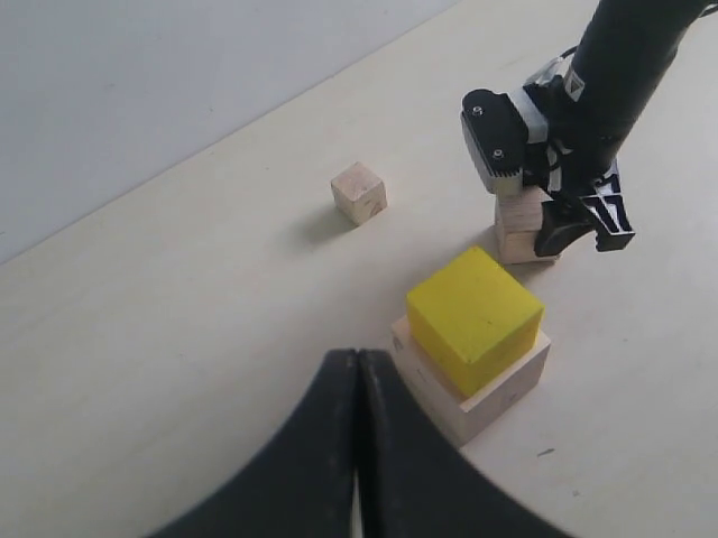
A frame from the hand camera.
the bright yellow cube @ [475, 318] how wide
Options: 7.4 cm | 5.0 cm
Answer: 7.4 cm
Work out whether the small wooden cube @ [357, 189] or the small wood cube @ [519, 213] is the more distant one.
Options: the small wood cube | the small wooden cube
Answer: the small wooden cube
Tell me the distance from the viewpoint to the bright yellow cube @ [475, 318].
Options: 19.4 cm | 32.9 cm
Answer: 32.9 cm
